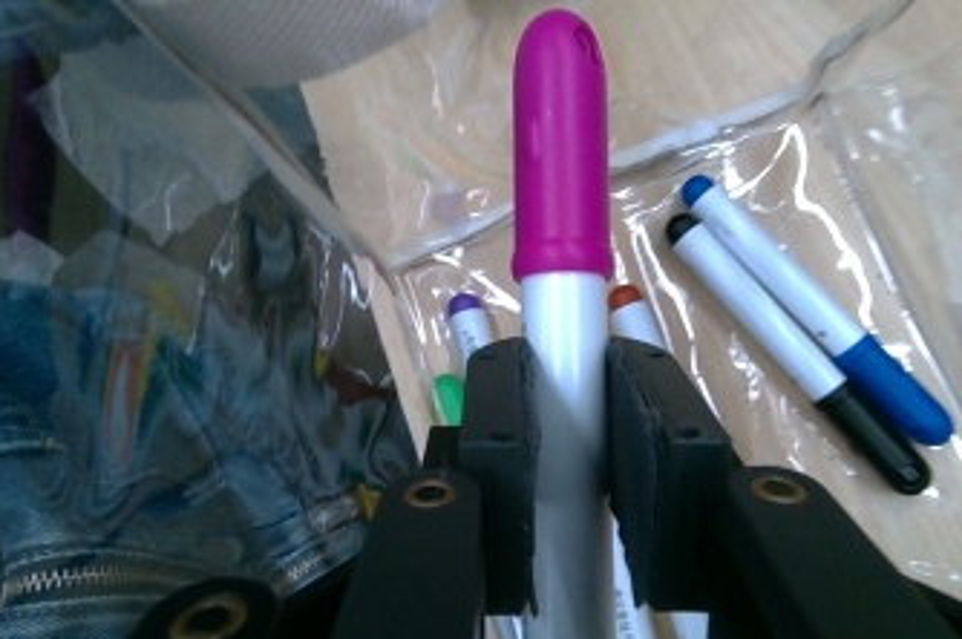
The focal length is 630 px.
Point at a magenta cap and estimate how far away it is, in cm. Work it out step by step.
Location: (563, 142)
Edge pixels: (512, 146), (605, 143)
Span in pixels = √((605 - 512)² + (146 - 143)²) = 93 px
Actual span ≈ 1.7 cm
Depth = focal length × actual span / span in pixels = 630 × 1.7 / 93 = 11.5 cm
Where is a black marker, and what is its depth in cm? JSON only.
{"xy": [796, 352], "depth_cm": 23.4}
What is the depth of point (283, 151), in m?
0.159
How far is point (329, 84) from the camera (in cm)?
29.8
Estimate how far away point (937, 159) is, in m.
0.254
